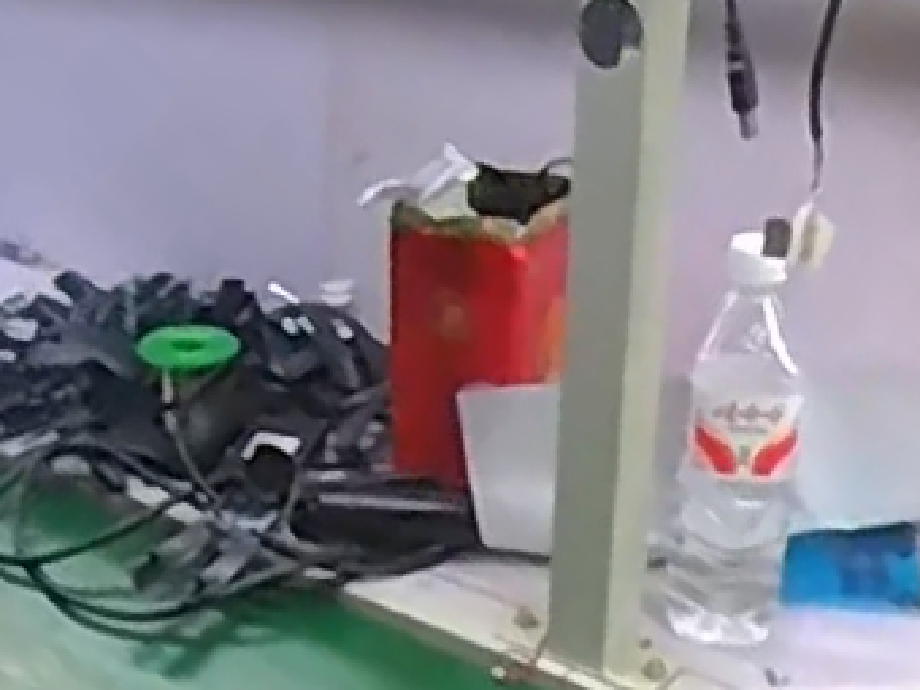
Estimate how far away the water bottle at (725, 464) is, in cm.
88.6
